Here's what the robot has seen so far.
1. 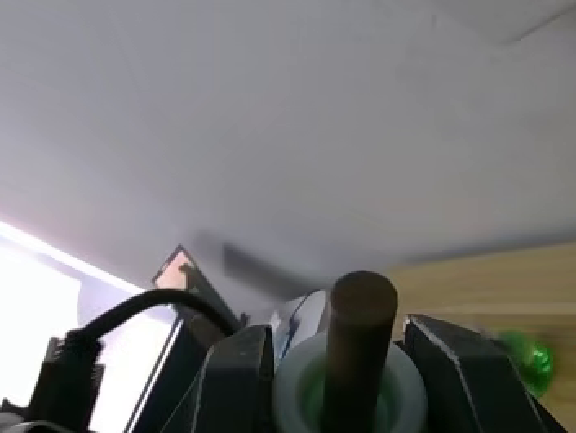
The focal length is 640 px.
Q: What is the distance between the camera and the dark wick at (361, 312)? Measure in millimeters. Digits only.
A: 71
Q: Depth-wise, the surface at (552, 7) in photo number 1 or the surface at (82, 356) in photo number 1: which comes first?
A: surface at (82, 356) in photo number 1
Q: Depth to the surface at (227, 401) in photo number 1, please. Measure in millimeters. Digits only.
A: 72
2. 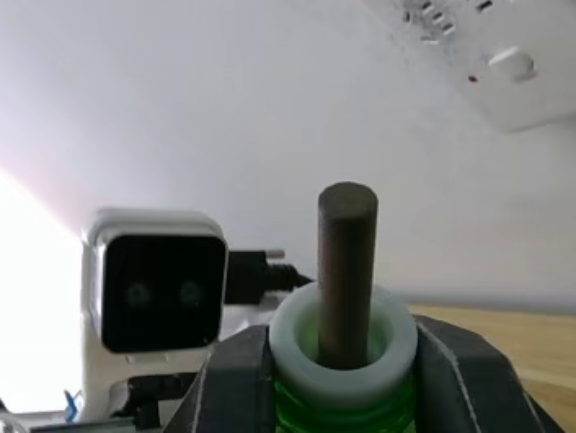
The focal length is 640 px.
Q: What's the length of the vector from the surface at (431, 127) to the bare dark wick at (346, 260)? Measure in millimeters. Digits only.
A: 348
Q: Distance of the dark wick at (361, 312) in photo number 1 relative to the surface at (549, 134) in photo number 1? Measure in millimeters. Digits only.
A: 347
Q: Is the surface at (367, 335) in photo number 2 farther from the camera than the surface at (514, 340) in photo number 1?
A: No.
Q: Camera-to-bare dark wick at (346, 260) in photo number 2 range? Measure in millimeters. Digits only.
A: 79
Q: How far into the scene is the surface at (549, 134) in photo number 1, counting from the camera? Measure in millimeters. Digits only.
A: 381
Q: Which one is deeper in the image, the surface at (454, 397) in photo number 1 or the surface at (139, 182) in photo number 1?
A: surface at (139, 182) in photo number 1
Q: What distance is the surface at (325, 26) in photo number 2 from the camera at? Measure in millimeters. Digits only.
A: 393
